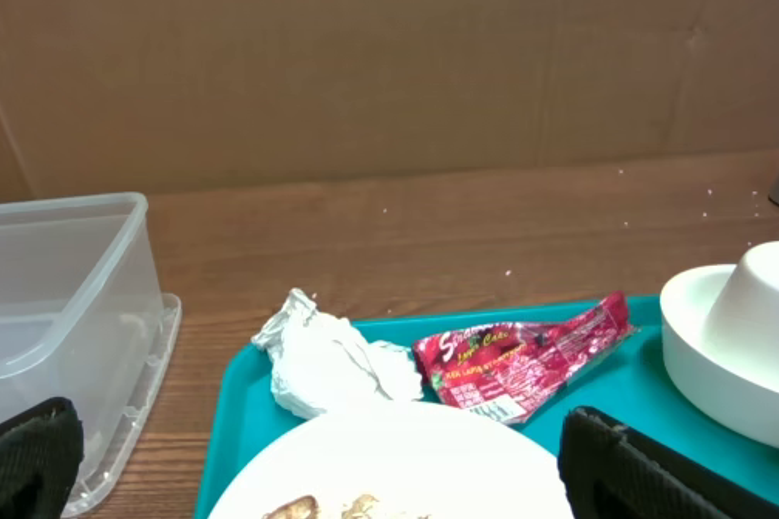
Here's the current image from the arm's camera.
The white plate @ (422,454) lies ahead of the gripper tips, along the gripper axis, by 113 millimetres.
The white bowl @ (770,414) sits 236 millimetres from the camera.
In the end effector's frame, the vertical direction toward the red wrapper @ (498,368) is down.
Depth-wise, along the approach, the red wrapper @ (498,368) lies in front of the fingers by 170 millimetres.
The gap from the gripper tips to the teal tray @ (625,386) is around 278 millimetres.
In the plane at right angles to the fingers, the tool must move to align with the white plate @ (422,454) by 51 millimetres to the right and 135 millimetres down.
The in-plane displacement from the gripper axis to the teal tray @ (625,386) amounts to 182 millimetres to the right and 134 millimetres down.
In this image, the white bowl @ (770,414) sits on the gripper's right.
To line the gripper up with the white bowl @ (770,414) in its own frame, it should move 213 millimetres to the right and 102 millimetres down.
